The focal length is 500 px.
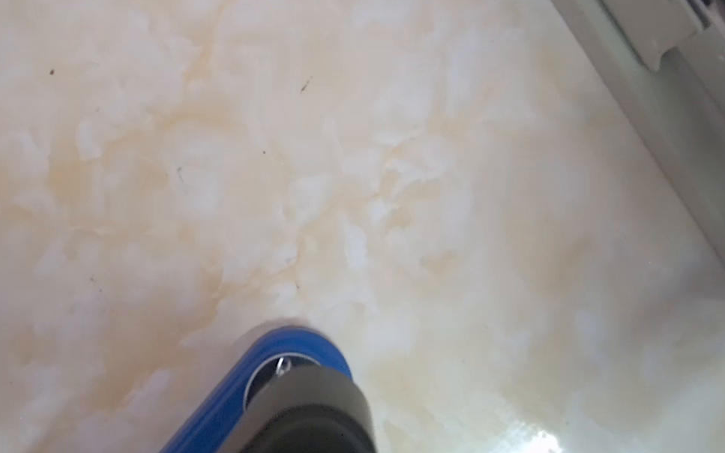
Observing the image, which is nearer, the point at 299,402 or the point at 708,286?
the point at 299,402

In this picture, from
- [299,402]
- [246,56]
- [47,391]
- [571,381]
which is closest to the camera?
[299,402]

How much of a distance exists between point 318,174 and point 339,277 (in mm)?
32

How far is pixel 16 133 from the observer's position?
14.1 cm

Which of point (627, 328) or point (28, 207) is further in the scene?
point (627, 328)

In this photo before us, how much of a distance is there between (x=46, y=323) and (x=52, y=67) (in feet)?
0.252

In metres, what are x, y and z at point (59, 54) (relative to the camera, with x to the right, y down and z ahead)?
(-0.098, -0.052, 0.147)

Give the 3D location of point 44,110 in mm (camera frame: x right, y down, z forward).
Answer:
(-102, -35, 144)

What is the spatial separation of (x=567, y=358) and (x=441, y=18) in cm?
11.4

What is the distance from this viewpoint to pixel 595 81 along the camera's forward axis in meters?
0.196

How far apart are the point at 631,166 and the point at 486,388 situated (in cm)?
8.7

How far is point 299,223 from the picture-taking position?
164 millimetres

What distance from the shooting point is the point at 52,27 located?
147 mm

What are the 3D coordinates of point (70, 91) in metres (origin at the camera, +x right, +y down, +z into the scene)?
(-0.094, -0.041, 0.147)

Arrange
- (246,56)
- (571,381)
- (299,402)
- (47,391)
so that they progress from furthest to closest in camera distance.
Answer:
1. (571,381)
2. (246,56)
3. (47,391)
4. (299,402)

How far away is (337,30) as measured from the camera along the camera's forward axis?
0.565ft

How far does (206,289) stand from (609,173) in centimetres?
14.2

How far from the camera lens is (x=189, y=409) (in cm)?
14.9

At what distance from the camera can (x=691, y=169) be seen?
20.0 cm

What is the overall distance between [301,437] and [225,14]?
0.128m

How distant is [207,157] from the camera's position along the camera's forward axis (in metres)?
0.157

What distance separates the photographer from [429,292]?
174 mm

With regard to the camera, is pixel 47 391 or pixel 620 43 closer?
pixel 47 391
